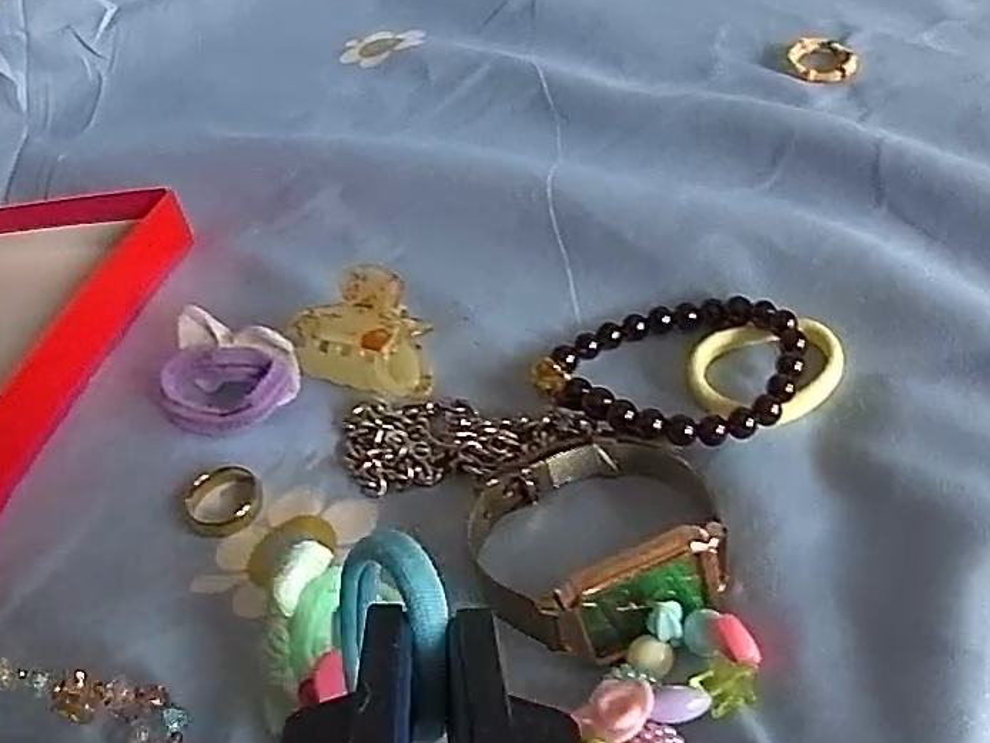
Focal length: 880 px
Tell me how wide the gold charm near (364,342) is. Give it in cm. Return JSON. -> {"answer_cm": 4.3}
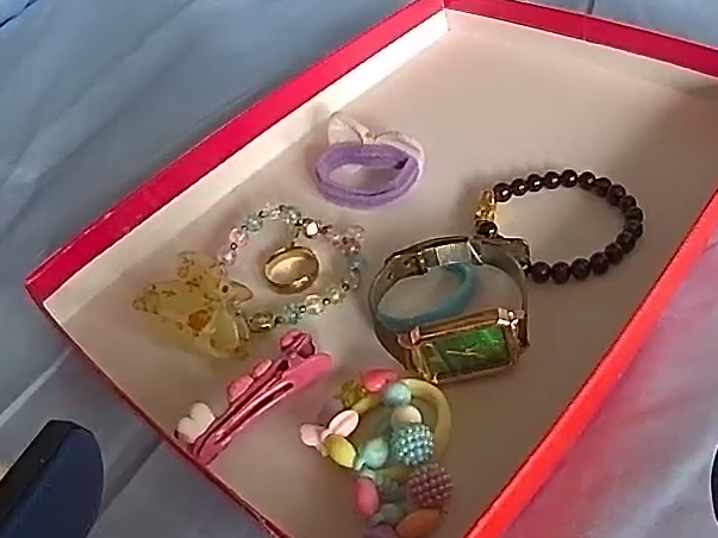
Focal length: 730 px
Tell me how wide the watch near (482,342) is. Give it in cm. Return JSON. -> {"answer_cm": 5.7}
